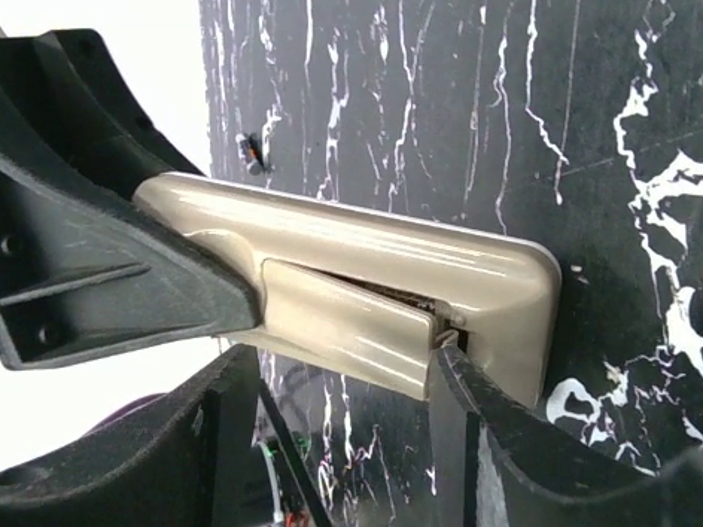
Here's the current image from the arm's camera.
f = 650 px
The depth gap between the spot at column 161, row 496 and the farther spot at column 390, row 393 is 19.9 centimetres.
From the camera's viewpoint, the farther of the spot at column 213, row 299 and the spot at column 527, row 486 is the spot at column 213, row 299.
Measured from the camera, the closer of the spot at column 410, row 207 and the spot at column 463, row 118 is the spot at column 463, row 118.
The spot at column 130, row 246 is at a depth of 18.9 centimetres.
